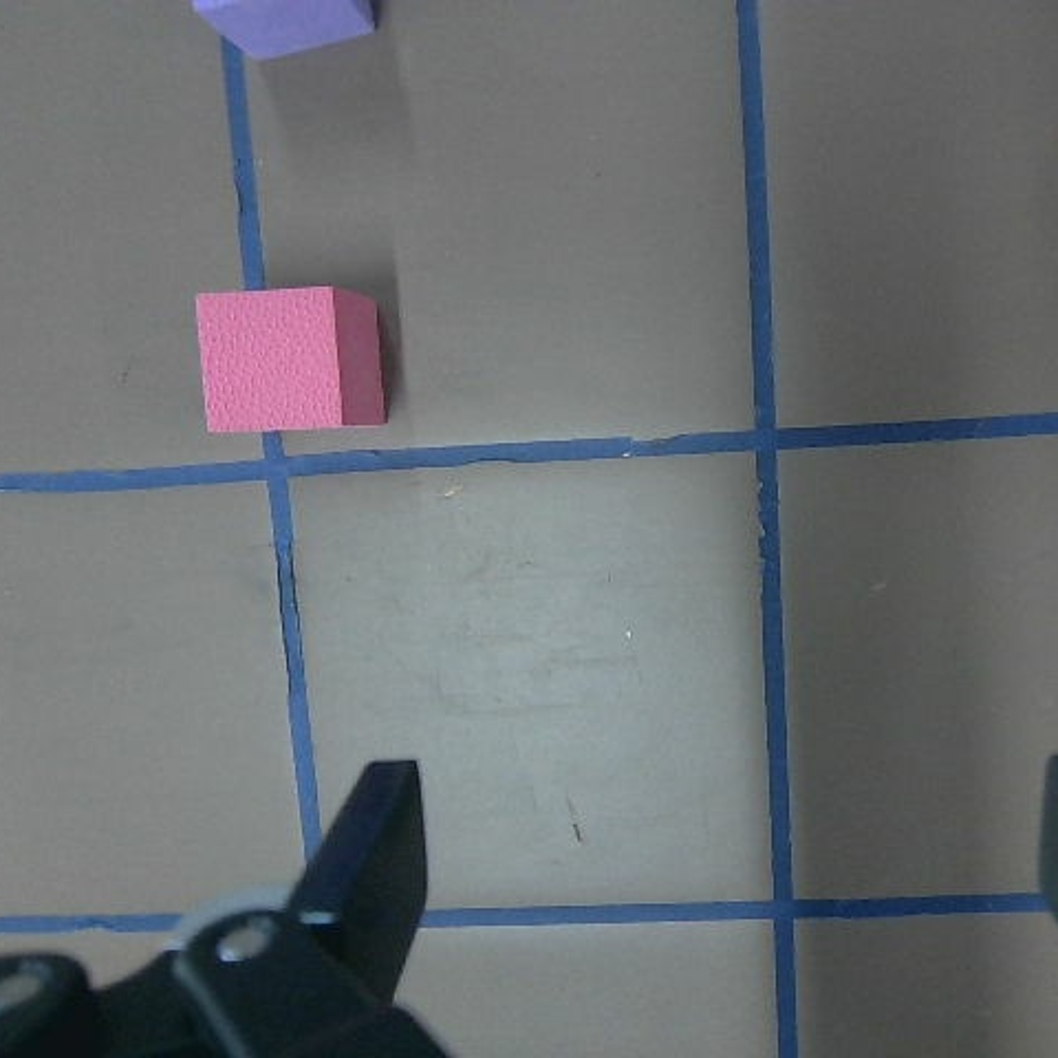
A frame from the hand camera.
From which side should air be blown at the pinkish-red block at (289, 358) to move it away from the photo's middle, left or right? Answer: right
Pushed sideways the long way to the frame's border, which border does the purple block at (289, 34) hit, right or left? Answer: right
